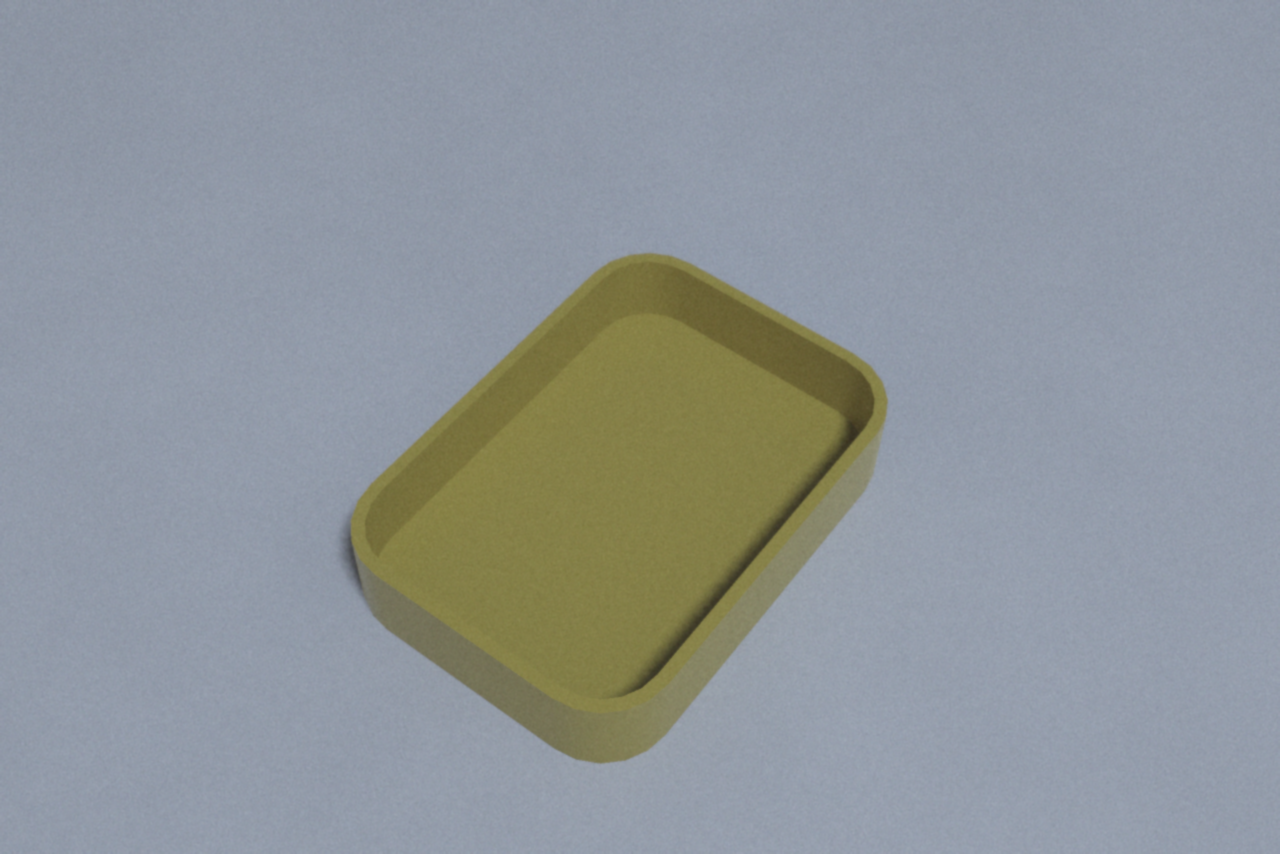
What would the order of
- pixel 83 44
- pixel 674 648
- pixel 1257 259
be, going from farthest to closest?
pixel 83 44 > pixel 1257 259 > pixel 674 648

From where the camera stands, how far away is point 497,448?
301mm

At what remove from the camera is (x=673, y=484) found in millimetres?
297

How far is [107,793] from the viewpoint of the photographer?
0.856ft

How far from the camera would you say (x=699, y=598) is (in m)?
0.282

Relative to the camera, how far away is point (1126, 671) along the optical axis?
0.278m

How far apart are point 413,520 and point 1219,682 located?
14.6 centimetres

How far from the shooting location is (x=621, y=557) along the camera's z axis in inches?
11.30

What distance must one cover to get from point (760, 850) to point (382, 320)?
0.134m

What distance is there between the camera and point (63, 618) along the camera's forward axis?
0.921 ft

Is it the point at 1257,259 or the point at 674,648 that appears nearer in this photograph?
the point at 674,648

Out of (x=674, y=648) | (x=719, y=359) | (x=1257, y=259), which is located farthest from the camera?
(x=1257, y=259)

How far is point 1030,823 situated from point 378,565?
0.116m

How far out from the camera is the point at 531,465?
0.299 m

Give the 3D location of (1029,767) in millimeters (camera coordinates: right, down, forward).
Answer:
(65, 57, 267)

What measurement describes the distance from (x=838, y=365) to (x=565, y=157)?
0.092 meters

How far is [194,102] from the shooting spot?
1.193 feet

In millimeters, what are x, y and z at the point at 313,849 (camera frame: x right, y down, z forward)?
(-53, 68, 256)

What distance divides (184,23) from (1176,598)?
26.0 centimetres

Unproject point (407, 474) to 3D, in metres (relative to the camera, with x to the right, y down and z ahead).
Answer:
(-0.041, 0.008, 0.282)

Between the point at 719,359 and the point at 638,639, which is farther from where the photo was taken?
the point at 719,359
